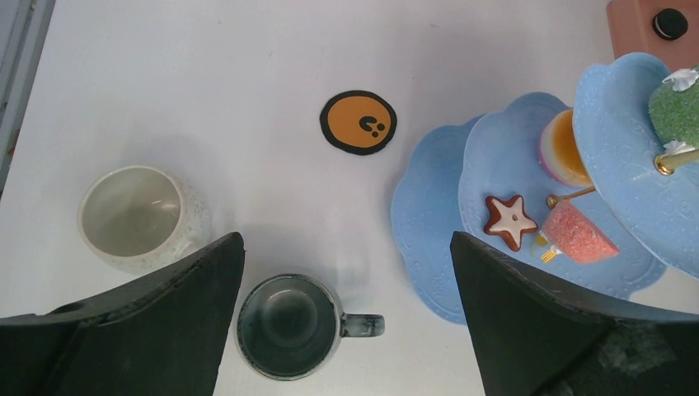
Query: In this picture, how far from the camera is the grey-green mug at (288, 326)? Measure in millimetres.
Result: 347 mm.
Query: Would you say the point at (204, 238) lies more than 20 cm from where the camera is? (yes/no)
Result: Yes.
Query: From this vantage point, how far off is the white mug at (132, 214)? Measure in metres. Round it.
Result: 0.33 m.
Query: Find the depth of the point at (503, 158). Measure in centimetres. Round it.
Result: 31 cm.
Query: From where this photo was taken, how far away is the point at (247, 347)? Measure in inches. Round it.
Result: 11 in.
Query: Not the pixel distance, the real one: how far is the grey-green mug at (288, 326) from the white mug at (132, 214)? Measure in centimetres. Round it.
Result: 18 cm.
